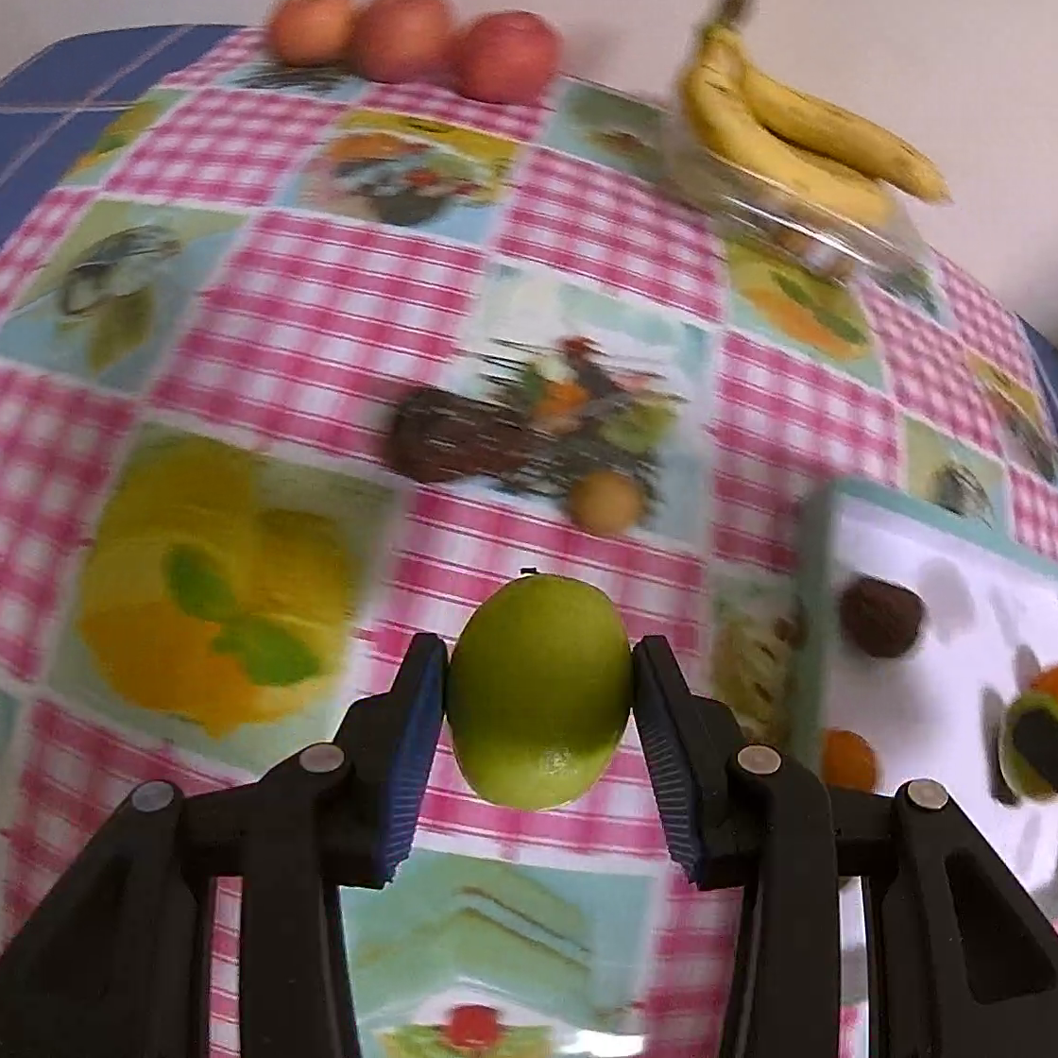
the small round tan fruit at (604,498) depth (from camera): 0.214 meters
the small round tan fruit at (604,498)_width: 0.028 meters
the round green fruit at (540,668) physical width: 0.034 meters
